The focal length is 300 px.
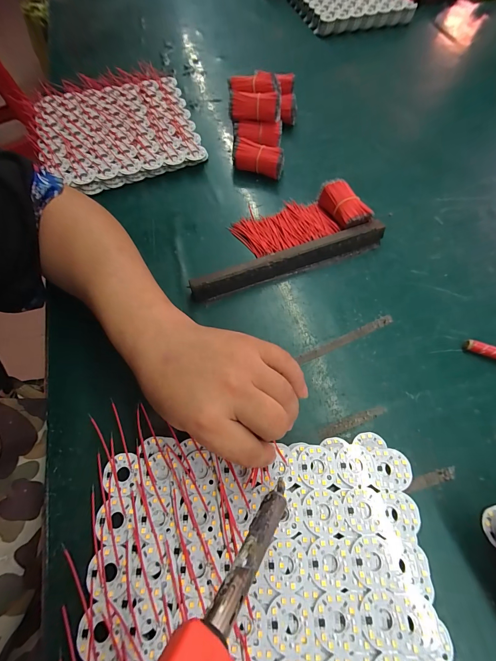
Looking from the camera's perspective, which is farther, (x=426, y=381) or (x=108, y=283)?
(x=426, y=381)

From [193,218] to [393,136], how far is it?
1.118 feet

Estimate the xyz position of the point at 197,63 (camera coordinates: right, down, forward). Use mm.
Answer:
(-99, -522, 577)

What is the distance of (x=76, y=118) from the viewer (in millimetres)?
447

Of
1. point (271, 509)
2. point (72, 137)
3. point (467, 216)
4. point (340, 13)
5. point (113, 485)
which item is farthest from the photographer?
point (340, 13)

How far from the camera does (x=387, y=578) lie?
203 millimetres

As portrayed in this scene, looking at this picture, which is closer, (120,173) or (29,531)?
(29,531)

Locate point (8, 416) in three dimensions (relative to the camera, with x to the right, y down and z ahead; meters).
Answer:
(-0.180, 0.065, 0.223)

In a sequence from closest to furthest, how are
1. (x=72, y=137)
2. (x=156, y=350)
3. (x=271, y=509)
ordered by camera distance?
(x=271, y=509) < (x=156, y=350) < (x=72, y=137)

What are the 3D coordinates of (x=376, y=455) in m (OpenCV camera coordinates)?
(0.104, 0.101, 0.240)

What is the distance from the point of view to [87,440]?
0.860ft

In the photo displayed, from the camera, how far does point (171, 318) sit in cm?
22.8

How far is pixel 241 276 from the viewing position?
0.319 meters

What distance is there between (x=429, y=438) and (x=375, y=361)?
0.081 meters

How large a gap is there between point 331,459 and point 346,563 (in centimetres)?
6.7

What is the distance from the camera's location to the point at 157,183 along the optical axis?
0.423m

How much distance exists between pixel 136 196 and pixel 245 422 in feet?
1.168

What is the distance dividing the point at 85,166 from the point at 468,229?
0.513 m

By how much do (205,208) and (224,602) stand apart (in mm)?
395

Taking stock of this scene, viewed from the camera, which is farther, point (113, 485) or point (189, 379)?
point (113, 485)

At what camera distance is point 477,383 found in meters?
0.285

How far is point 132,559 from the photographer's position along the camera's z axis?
0.688 feet

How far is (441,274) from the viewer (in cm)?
34.4
